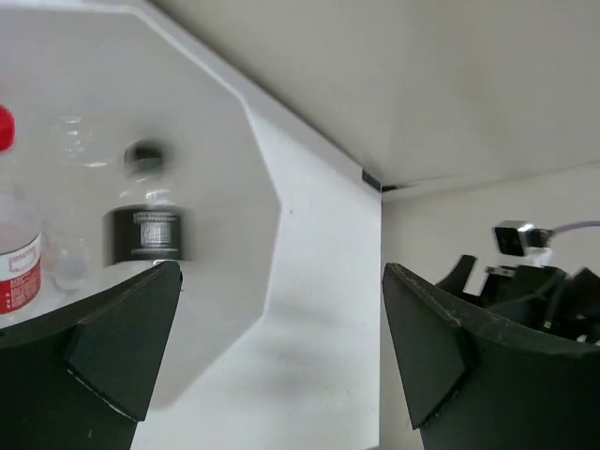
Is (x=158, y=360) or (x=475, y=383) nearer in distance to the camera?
(x=475, y=383)

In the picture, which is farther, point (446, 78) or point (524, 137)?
point (524, 137)

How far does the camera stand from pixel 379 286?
3.280 ft

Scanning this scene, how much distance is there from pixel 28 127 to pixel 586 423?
32.8 centimetres

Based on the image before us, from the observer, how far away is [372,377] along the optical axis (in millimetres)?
921

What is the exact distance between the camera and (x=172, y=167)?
29.6 centimetres

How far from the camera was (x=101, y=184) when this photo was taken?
34.5 cm

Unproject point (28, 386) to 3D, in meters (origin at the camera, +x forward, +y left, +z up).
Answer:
(0.067, 0.049, -0.029)

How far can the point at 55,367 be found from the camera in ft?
0.245

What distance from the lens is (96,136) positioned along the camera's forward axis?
28.3cm

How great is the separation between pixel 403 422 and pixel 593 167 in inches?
29.04

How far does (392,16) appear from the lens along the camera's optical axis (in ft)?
1.717

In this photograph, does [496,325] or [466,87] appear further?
[466,87]

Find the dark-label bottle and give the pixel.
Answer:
(142,234)

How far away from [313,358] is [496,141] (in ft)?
1.960

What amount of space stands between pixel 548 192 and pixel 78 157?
0.948 m

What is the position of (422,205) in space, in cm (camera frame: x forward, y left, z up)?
(105.1, -37.0, 6.5)

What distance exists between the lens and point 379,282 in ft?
3.291
